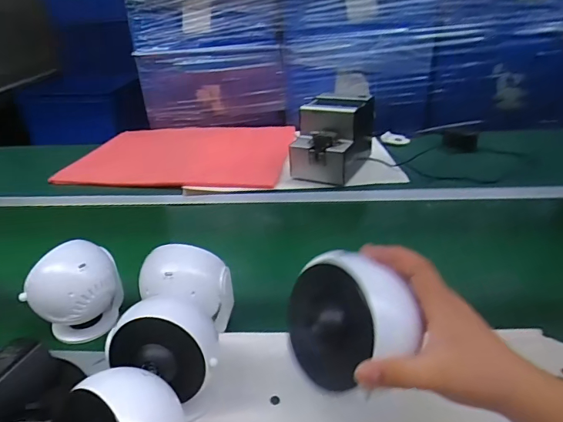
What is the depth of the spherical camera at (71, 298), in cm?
55.7
